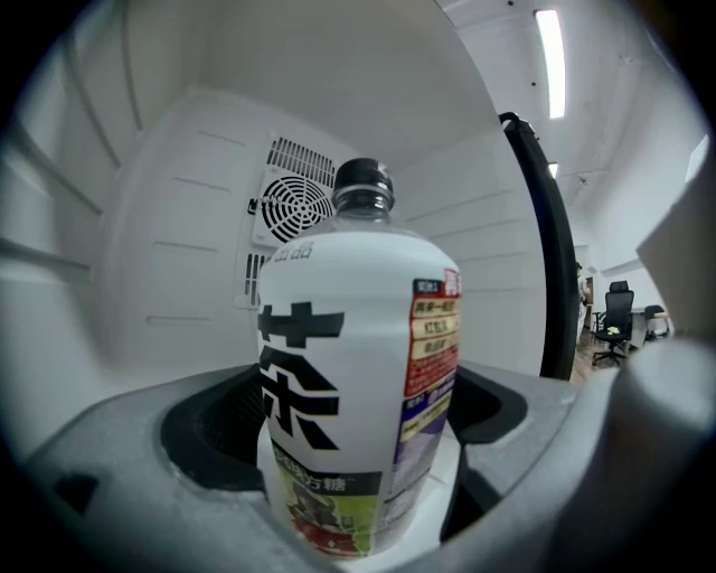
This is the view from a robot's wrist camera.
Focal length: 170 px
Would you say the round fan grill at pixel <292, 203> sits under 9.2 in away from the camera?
yes
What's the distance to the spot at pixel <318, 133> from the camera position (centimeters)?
around 18.3 cm
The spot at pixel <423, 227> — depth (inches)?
around 9.5 in
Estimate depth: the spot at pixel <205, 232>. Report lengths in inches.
around 4.4 in
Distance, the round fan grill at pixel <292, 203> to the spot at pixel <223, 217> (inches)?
around 2.7 in
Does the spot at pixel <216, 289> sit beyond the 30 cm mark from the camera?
no
